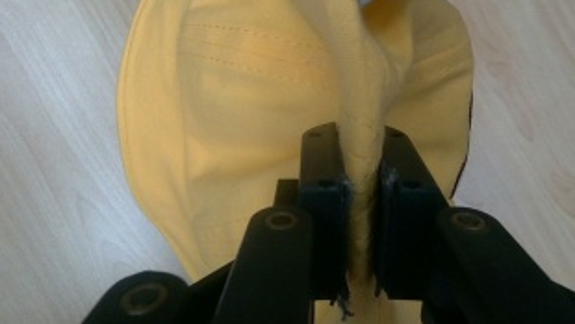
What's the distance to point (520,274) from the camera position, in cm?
5.7 centimeters

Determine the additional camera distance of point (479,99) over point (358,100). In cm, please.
18.9 centimeters

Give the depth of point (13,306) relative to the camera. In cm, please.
25.3 centimeters

